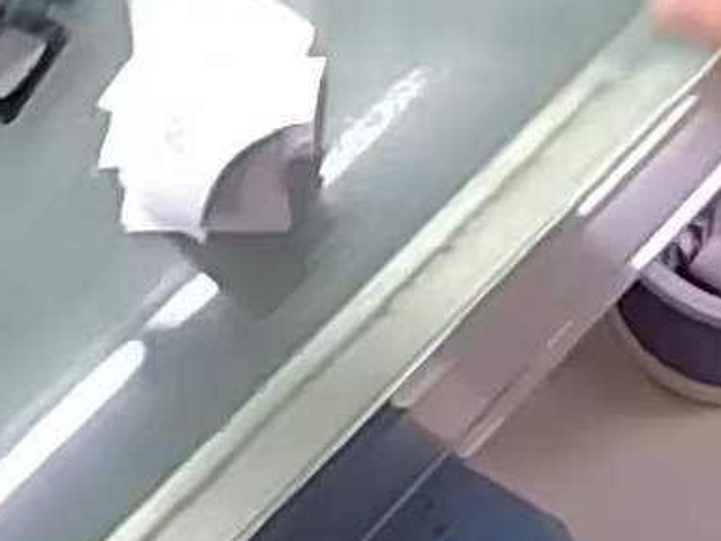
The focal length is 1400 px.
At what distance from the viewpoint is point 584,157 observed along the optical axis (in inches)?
17.49

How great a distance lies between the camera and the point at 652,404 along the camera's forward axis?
3.781 ft

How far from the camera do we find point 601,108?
0.450m

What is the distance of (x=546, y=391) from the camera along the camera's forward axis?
3.872 ft

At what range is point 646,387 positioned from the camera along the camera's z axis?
115.0 cm

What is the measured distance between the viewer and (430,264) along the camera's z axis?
1.432 ft
